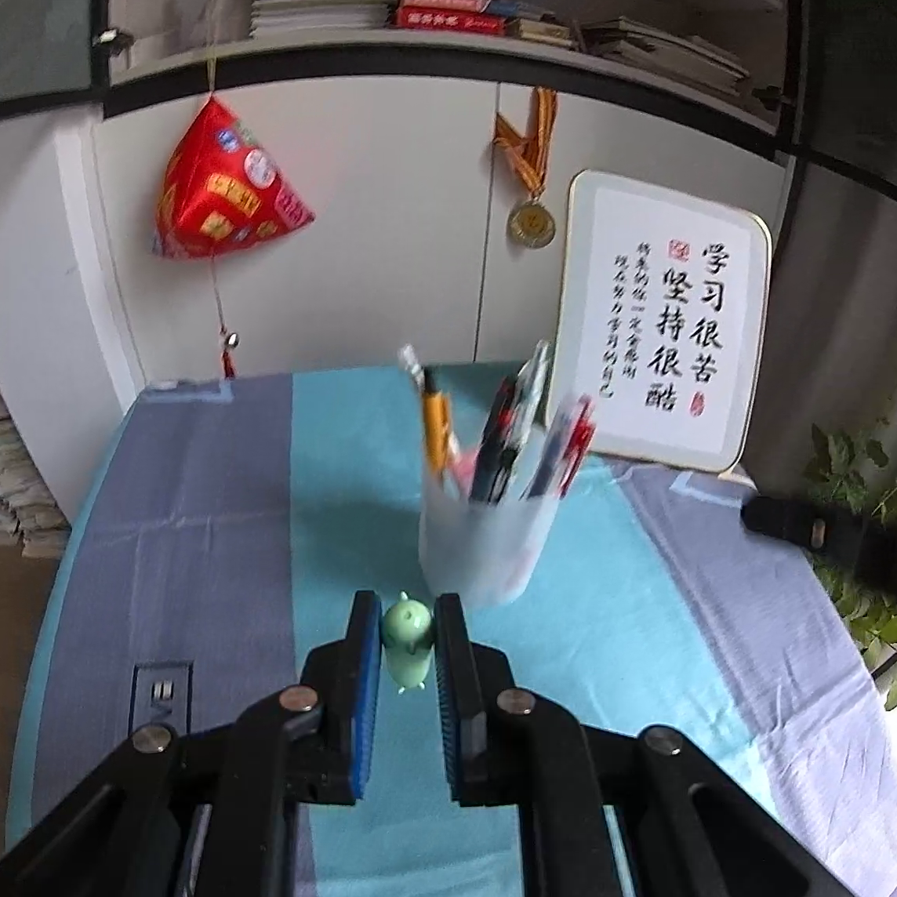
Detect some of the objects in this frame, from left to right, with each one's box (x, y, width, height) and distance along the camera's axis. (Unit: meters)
- white pen holder: [419, 467, 142, 141], 0.242 m
- orange pen: [421, 367, 30, 108], 0.233 m
- black pen: [469, 376, 46, 127], 0.196 m
- black pen: [488, 445, 33, 58], 0.192 m
- gold medal: [507, 201, 50, 48], 0.568 m
- white framed calligraphy sign: [547, 171, 225, 301], 0.339 m
- red pen: [560, 416, 36, 83], 0.199 m

